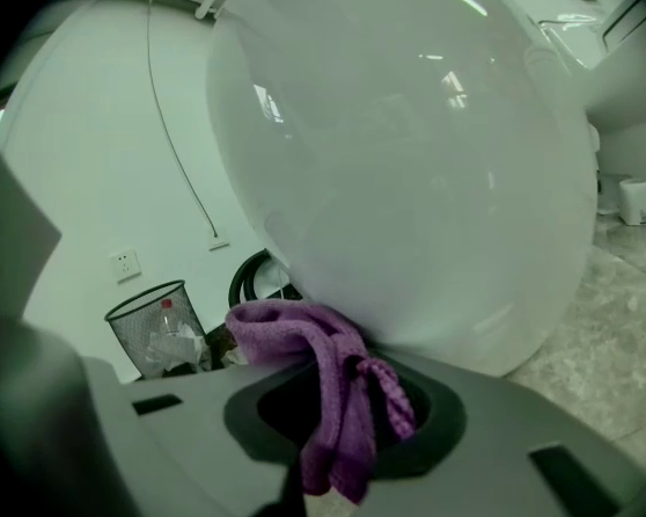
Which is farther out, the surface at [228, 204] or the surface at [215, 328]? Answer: The surface at [228, 204].
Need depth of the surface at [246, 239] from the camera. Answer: 0.746 m.
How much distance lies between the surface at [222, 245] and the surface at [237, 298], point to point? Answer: 0.239 m.
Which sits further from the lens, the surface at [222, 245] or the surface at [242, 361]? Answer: The surface at [222, 245].
